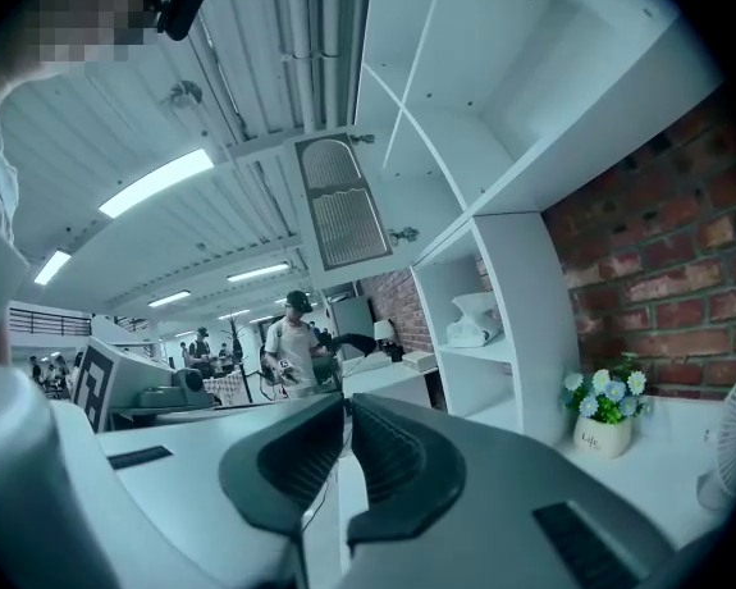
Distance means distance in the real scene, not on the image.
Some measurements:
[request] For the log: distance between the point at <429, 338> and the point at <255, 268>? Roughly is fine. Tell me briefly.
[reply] 3.3m or so.
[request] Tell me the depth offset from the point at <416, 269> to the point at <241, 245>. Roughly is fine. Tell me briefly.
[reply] 2.2m behind.
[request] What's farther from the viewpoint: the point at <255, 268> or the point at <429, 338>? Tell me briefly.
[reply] Probably the point at <255, 268>.
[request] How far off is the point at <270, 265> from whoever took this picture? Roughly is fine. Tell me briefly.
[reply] Around 3.2m.
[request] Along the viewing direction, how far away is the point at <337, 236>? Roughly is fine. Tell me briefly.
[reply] It's roughly 0.6m from the lens.
